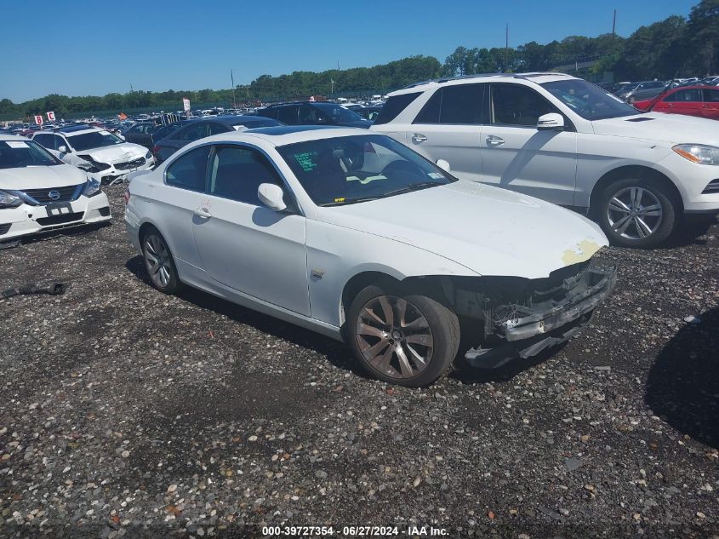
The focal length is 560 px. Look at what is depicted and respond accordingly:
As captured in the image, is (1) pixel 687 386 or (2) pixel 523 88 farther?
(2) pixel 523 88

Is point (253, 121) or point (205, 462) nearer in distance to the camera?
point (205, 462)

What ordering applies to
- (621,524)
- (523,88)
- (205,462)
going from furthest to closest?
(523,88), (205,462), (621,524)

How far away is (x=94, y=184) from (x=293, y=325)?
5.70 metres

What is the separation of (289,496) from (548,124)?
16.9 feet

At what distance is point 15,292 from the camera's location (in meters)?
6.06

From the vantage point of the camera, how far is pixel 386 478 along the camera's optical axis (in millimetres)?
2949

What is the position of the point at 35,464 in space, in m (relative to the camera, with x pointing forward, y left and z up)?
(3.25, 1.88, -1.13)

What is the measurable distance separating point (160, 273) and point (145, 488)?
3.04 metres

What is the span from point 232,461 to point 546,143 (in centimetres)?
523

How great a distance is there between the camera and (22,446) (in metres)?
3.44

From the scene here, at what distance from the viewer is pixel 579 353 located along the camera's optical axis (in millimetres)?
4164

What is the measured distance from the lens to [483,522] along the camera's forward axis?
263cm

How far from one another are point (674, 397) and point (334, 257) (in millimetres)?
2338

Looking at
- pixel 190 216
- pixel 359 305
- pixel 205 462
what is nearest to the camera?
pixel 205 462

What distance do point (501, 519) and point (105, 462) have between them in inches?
87.1

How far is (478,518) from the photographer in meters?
2.65

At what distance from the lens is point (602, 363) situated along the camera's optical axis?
13.1ft

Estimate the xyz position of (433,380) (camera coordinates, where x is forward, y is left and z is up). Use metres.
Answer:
(3.61, -0.48, -0.71)

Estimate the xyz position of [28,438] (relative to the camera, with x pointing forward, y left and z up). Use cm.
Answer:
(351, 207, -106)

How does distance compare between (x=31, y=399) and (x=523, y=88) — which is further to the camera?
(x=523, y=88)

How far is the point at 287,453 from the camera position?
3199 mm

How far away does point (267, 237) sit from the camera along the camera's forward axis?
426cm
